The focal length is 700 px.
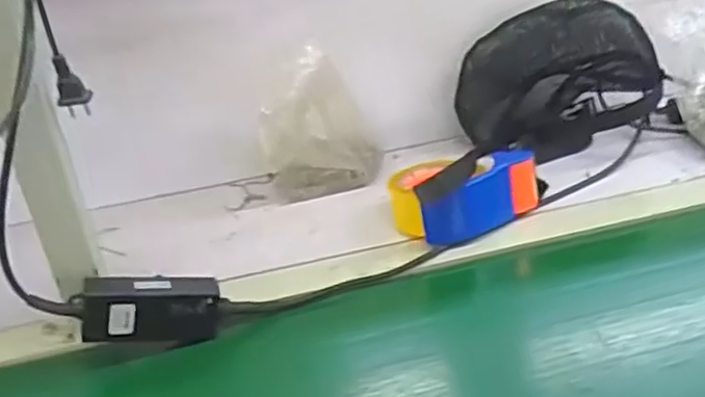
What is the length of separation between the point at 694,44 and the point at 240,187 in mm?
582

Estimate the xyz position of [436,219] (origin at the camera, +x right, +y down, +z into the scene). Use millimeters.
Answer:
(87, 22, 723)

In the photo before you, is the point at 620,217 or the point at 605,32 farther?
the point at 605,32

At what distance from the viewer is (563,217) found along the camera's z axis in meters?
0.778

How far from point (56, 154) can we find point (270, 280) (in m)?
0.228

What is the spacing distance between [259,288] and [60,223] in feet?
0.614

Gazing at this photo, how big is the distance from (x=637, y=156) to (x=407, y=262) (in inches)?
13.77

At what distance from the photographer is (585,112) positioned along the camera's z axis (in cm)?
94.5

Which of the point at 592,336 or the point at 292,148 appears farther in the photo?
the point at 292,148

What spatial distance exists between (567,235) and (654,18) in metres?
0.291

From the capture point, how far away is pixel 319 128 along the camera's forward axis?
32.02 inches

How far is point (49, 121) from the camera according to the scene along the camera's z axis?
1.878 feet

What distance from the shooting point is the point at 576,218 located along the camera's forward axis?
2.545 ft

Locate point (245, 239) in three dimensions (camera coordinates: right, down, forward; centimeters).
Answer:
(-11.9, 4.6, 77.8)

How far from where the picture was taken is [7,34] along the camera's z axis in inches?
21.42

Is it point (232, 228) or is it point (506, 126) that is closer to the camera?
point (232, 228)

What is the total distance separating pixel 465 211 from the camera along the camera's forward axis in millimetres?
729

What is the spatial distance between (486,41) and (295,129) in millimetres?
290

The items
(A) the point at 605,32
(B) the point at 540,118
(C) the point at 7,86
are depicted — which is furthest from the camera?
(B) the point at 540,118

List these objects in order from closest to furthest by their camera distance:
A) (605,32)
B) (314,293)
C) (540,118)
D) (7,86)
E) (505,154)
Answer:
1. (7,86)
2. (314,293)
3. (505,154)
4. (605,32)
5. (540,118)

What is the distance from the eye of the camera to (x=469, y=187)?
0.729 m

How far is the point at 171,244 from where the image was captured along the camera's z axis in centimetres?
78.5

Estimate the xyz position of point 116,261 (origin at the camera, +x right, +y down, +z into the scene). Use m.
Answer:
(-0.256, 0.068, 0.760)
